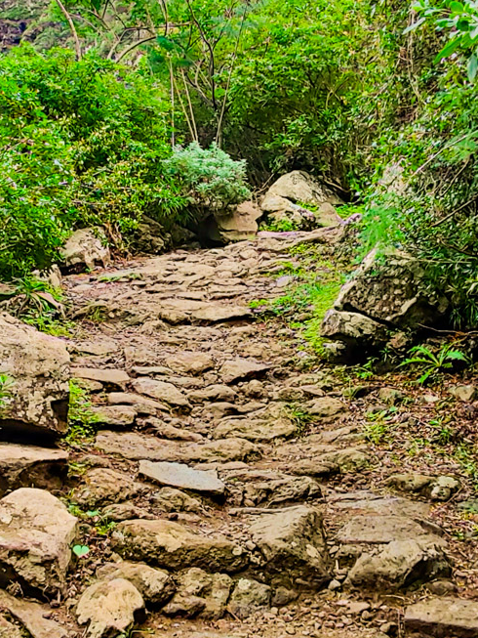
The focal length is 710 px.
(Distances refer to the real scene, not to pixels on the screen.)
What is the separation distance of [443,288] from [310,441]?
1.80 meters

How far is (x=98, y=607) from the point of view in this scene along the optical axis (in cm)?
331

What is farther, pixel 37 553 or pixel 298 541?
pixel 298 541

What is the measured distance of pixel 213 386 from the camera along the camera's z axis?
671cm

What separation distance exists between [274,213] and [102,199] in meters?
4.38

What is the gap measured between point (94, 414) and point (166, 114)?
1199 centimetres

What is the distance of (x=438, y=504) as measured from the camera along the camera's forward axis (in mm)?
4602

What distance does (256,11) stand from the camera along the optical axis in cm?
1752

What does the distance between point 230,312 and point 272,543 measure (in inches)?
196

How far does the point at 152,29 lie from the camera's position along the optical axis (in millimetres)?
18058

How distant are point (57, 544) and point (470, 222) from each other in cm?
381

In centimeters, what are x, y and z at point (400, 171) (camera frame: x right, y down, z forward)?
(144, -131, 647)

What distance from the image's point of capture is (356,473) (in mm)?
5113

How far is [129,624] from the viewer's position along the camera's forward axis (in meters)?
3.27

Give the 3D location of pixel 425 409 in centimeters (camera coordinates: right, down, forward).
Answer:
(146, 72, 565)

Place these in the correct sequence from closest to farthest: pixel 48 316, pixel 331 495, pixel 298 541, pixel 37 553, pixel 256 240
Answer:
1. pixel 37 553
2. pixel 298 541
3. pixel 331 495
4. pixel 48 316
5. pixel 256 240

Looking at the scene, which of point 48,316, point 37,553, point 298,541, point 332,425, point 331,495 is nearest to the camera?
point 37,553

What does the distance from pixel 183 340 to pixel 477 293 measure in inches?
134

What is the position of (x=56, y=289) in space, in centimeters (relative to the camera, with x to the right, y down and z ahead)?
(-215, -34, 827)

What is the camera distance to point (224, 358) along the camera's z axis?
746 cm

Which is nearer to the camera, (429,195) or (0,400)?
(0,400)

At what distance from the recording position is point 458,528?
4317 mm

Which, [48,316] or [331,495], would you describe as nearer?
[331,495]
